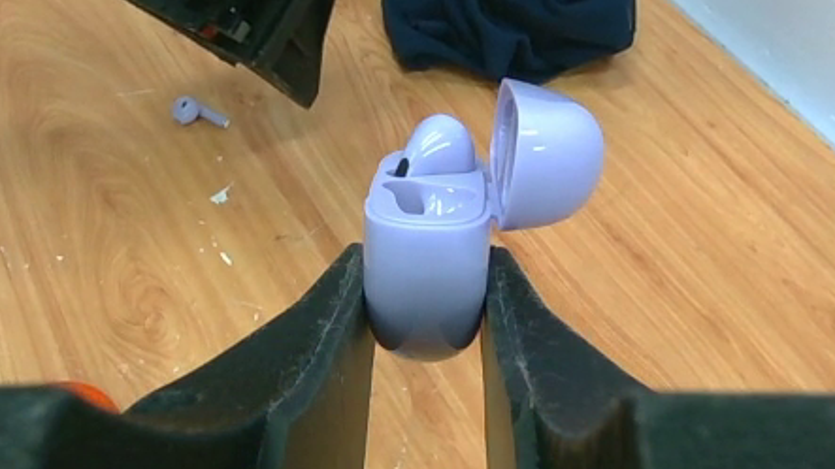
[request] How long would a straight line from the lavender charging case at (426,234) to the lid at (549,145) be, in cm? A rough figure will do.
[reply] 2cm
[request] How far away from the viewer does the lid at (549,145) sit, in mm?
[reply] 113mm
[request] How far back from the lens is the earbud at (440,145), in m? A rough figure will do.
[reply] 0.13m
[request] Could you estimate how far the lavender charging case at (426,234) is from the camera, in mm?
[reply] 108mm
